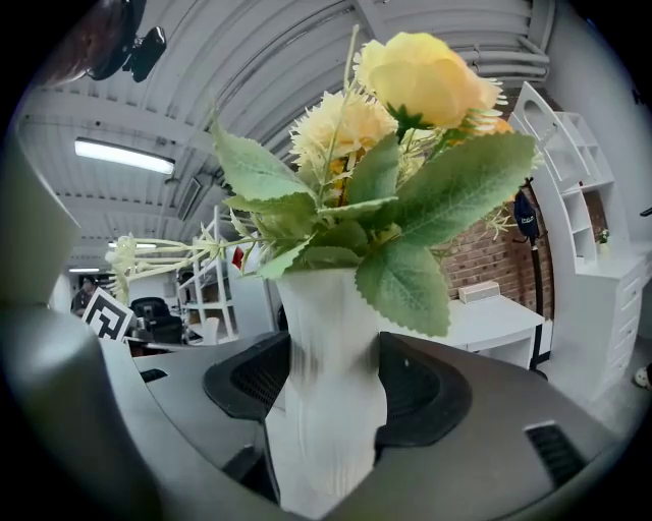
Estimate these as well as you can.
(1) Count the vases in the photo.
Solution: There is one vase.
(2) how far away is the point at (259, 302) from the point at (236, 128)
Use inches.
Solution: Approx. 74.8 inches.
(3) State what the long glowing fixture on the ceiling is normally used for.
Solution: lighting the room
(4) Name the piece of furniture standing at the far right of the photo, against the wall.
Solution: a white shelving unit with drawers
